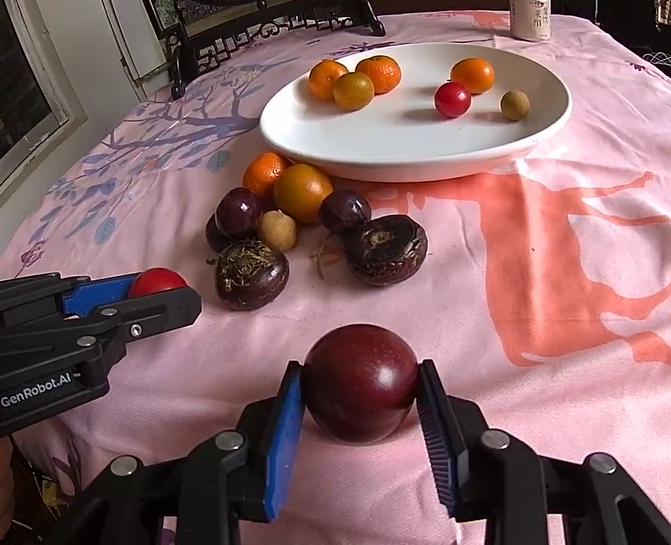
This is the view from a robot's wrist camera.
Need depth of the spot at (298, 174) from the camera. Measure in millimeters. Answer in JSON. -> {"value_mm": 213}
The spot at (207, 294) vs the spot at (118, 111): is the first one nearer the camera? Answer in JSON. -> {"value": true}
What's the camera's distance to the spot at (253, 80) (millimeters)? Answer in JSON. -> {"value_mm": 476}
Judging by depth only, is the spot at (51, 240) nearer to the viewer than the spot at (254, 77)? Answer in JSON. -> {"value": true}
